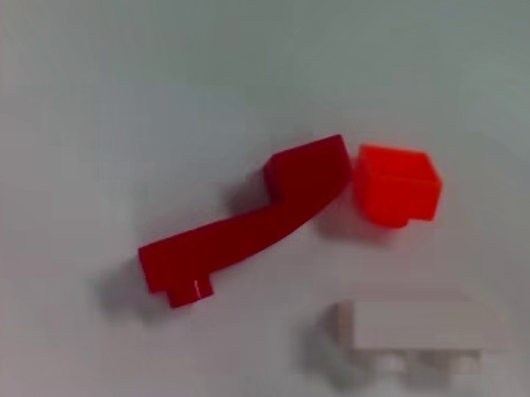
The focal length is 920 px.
From the viewpoint of this photo, the orange-red block @ (395, 181) is one hundred ninety millimetres away.
Looking through the camera, the red block @ (309, 175) is about one hundred ninety millimetres away.
For the orange-red block @ (395, 181), the width is eighteen millimetres.
The actual distance between the red block @ (309, 175) and the orange-red block @ (395, 181) is close to eighteen millimetres.
